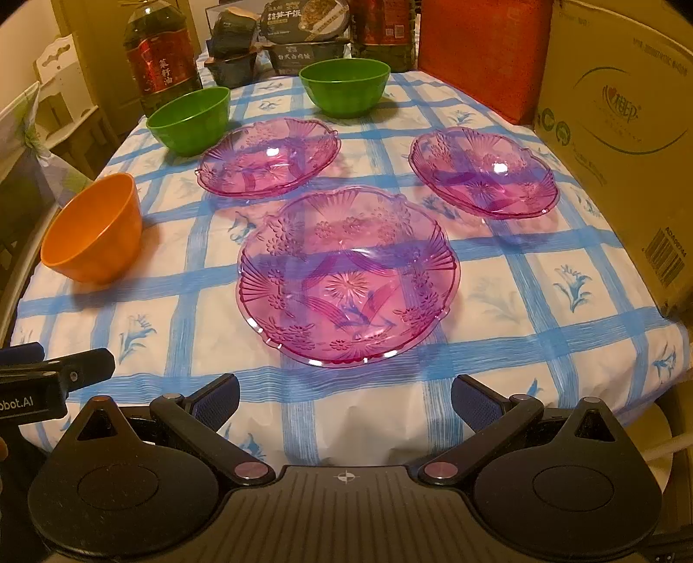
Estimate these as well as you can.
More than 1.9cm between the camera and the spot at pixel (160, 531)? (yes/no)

yes

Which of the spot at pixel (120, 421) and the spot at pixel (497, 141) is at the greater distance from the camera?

spot at pixel (497, 141)

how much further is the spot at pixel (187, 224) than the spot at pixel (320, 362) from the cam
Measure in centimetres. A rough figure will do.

14

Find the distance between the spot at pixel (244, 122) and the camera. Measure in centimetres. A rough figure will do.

49

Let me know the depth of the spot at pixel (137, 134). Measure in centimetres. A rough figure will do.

55

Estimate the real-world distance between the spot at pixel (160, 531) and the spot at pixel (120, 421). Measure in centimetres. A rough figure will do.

4

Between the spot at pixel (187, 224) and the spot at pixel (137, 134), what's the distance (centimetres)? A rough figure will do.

44

